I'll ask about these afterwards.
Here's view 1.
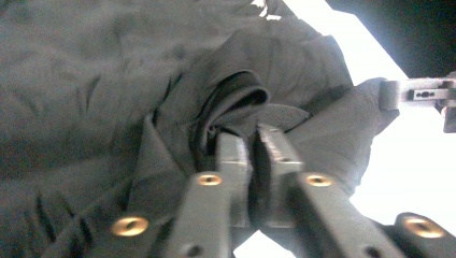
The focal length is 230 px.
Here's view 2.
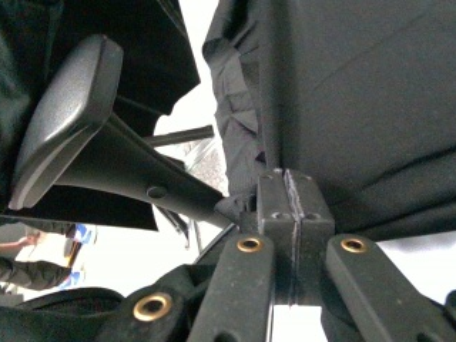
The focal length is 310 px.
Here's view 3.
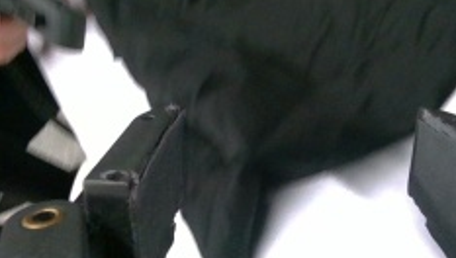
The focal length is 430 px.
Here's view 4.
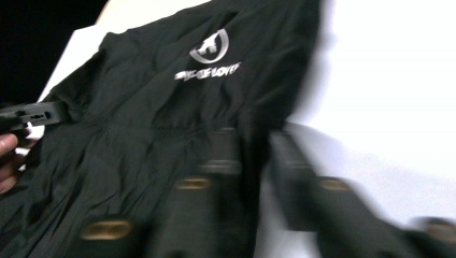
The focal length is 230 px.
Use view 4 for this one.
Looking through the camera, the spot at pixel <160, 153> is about 186 mm away.
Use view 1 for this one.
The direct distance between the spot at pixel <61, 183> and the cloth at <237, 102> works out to 76 mm.
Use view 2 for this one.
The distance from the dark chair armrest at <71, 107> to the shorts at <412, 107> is 223 mm.
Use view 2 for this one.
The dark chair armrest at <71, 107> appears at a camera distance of 235 mm.
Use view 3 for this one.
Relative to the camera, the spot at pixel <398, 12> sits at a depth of 136 mm.
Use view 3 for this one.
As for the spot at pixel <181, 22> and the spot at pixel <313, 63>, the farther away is the spot at pixel <181, 22>.
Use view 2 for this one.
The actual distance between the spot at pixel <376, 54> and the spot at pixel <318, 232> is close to 84 mm.
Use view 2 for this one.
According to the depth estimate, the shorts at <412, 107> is 105 mm from the camera.
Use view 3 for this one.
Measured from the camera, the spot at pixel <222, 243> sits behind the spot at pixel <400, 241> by 42 mm.
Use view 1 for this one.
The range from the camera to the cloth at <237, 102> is 111 mm.
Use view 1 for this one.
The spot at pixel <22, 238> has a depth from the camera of 82 mm.
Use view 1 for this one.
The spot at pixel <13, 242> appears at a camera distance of 80 mm.
